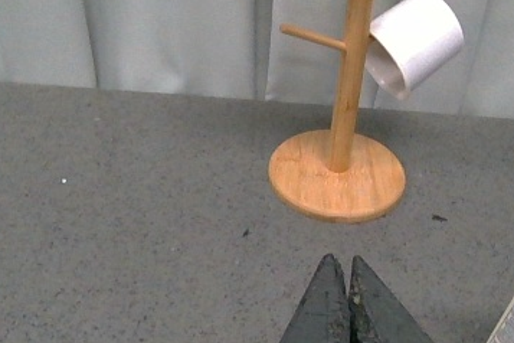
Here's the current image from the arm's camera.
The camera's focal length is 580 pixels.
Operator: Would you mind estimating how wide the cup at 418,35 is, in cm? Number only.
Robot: 6.3
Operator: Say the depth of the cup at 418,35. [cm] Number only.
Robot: 46.3
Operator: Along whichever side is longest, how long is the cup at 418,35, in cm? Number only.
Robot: 9.0
